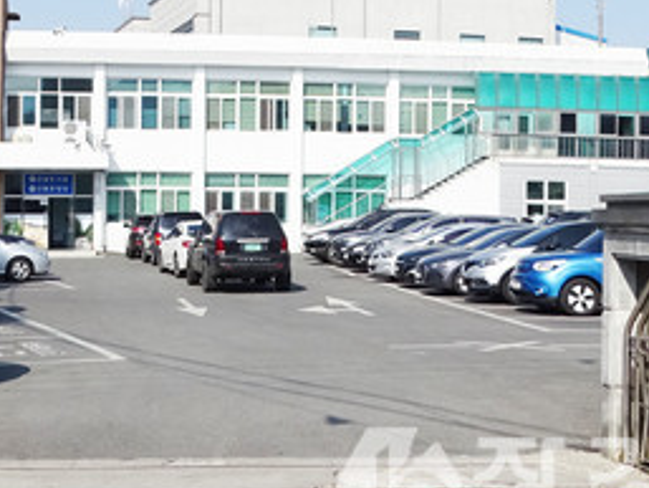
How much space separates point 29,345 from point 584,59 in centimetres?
4065

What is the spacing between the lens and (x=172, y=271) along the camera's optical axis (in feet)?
115

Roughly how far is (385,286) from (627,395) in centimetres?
2129

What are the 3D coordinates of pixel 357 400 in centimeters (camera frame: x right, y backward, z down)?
(30, -1246, 145)

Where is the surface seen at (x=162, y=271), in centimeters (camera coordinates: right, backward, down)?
(-444, -3655, 77)

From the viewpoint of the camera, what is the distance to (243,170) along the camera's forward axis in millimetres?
51679

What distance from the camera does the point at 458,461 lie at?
376 inches

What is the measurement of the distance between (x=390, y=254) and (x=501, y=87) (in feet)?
78.5

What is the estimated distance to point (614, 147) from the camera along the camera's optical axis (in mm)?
49769

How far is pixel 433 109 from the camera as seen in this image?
178 ft

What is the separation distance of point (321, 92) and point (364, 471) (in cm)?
4413

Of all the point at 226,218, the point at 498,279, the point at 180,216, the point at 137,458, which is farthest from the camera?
the point at 180,216

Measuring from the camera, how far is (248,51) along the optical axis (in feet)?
168

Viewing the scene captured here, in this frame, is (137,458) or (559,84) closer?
(137,458)

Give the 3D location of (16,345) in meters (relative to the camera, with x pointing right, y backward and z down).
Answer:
(-4.11, -17.56, 1.36)

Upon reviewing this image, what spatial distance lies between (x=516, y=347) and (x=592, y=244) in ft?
22.2

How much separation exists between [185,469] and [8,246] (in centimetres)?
2366

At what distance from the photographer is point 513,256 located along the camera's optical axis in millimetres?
24931

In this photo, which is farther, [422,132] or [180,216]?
[422,132]

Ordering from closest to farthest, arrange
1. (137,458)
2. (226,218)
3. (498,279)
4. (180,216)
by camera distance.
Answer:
(137,458), (498,279), (226,218), (180,216)

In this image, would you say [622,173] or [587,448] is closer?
[587,448]

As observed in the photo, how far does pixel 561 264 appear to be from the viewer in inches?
904

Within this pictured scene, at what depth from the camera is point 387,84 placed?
53333mm
